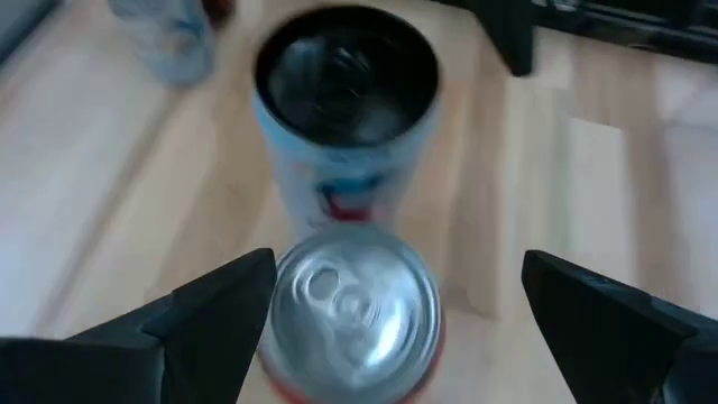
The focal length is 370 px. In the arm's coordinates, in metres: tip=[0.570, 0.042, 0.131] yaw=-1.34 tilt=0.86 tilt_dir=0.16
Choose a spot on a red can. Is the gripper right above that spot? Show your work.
Red can: at (353, 309)
Spot straight below the gripper: (399, 270)
Offset right in the image ≈ -0.014 m
Offset up in the image ≈ -0.011 m
Image right, in the arm's axes = (cos(yaw), sin(yaw)) = (cos(-1.34), sin(-1.34)) = (0.229, -0.973)
Image up, in the arm's axes = (-sin(yaw), cos(yaw)) = (0.973, 0.229)
Move = offset right × image right + offset up × image up = -0.014 × (0.229, -0.973) + (-0.011) × (0.973, 0.229) = (-0.014, 0.011) m
Goal = tip + move = (0.570, 0.042) + (-0.014, 0.011) = (0.556, 0.053) m
Length of the move = √((-0.014)² + 0.011²) = 0.018 m
Lined up (within 0.02 m)? 0.018 < 0.02, so yes
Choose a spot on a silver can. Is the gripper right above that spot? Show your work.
Silver can: at (341, 112)
Spot straight below the gripper: (399, 270)
Offset right in the image ≈ -0.020 m
Offset up in the image ≈ 0.037 m
Image right, in the arm's axes = (cos(yaw), sin(yaw)) = (cos(-1.34), sin(-1.34)) = (0.229, -0.973)
Image up, in the arm's axes = (-sin(yaw), cos(yaw)) = (0.973, 0.229)
Move = offset right × image right + offset up × image up = -0.020 × (0.229, -0.973) + 0.037 × (0.973, 0.229) = (0.031, 0.028) m
Goal = tip + move = (0.570, 0.042) + (0.031, 0.028) = (0.601, 0.070) m
Length of the move = √(0.031² + 0.028²) = 0.042 m
Lined up (within 0.02 m)? 0.042 ≥ 0.02, so no
